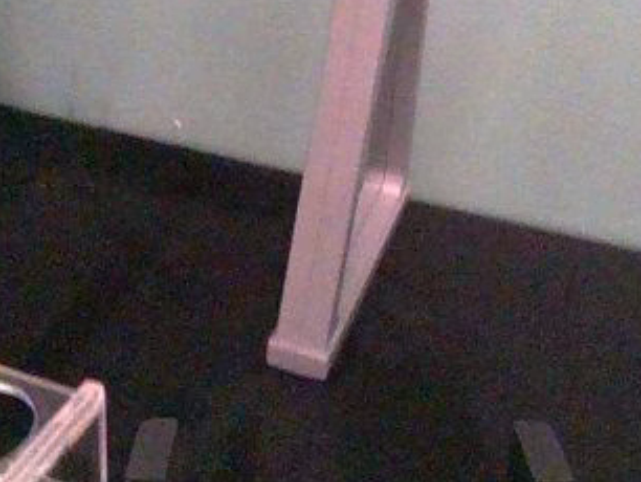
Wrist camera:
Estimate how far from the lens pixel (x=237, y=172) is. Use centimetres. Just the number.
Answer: 48.4
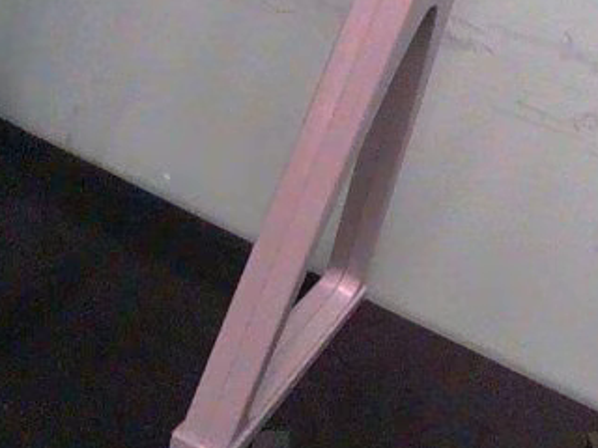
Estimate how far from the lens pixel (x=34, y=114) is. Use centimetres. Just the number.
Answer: 51.1
